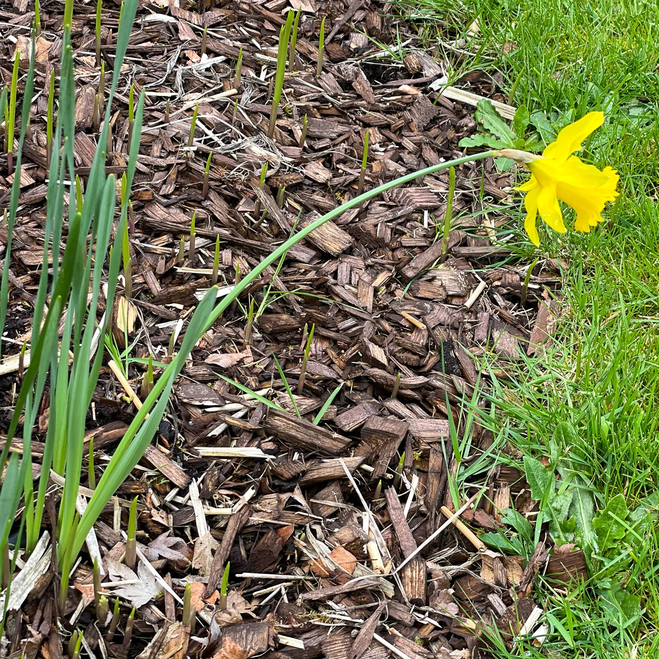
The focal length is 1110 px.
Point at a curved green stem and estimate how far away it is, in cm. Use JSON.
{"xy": [327, 218], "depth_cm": 56.2}
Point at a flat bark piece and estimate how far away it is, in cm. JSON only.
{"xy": [225, 548], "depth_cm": 67.4}
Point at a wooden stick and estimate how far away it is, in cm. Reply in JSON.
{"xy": [464, 530], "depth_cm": 71.4}
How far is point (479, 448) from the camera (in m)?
0.765
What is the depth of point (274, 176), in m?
0.912
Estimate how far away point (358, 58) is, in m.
1.070
